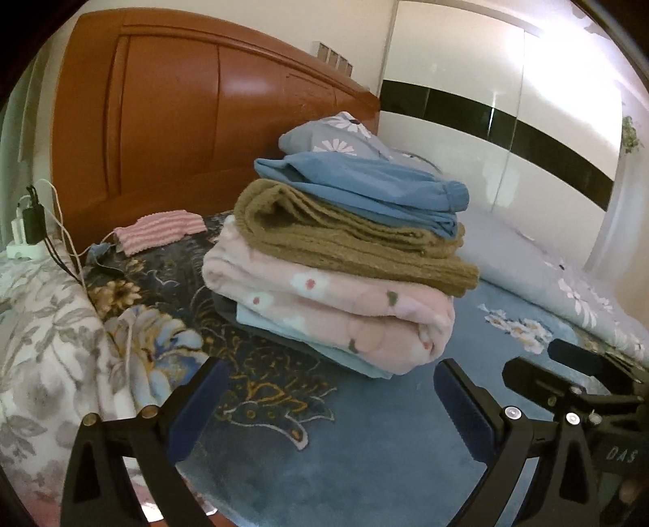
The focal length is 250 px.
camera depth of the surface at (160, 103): 34 centimetres
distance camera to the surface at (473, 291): 54 centimetres
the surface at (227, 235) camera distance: 26 centimetres
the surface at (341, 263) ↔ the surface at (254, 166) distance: 14 centimetres
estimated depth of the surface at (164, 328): 27 centimetres
